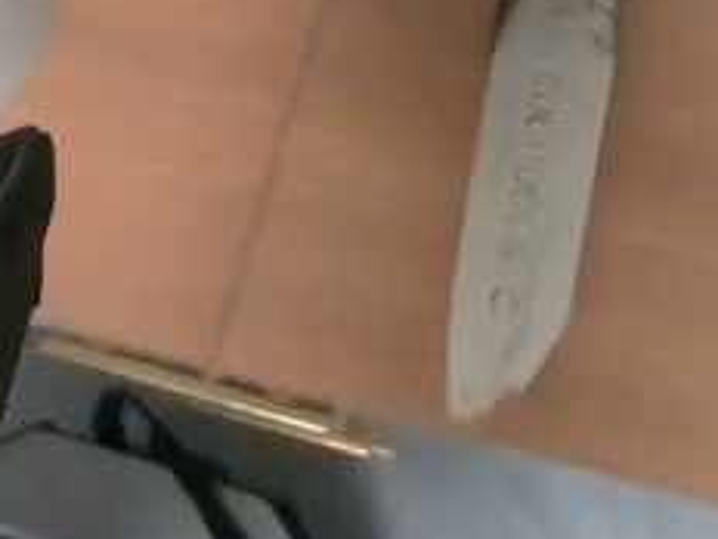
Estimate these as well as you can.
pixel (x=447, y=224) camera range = 36 cm
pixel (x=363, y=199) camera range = 37 cm
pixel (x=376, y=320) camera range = 36 cm
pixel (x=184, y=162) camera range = 38 cm
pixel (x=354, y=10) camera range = 38 cm
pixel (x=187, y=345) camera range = 36 cm
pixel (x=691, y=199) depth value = 35 cm
